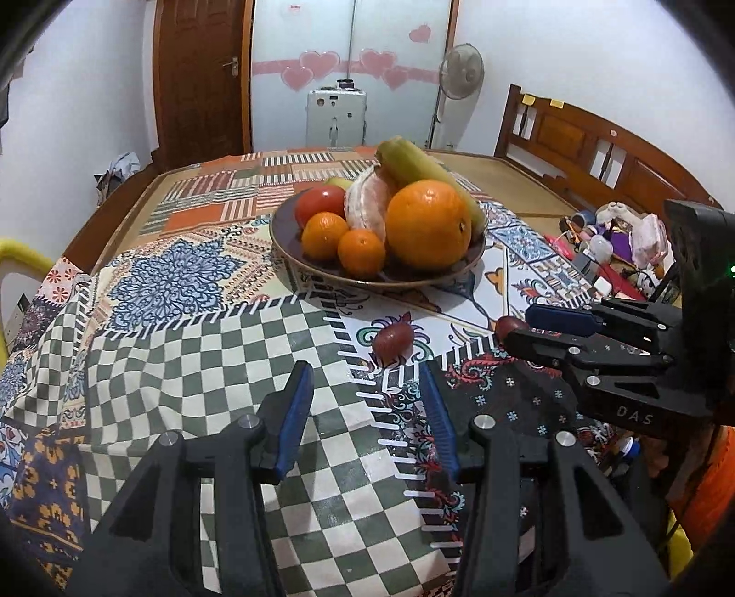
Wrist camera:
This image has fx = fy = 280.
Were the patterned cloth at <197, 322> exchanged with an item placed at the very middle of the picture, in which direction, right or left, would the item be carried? left
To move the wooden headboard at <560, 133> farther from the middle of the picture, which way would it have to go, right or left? right
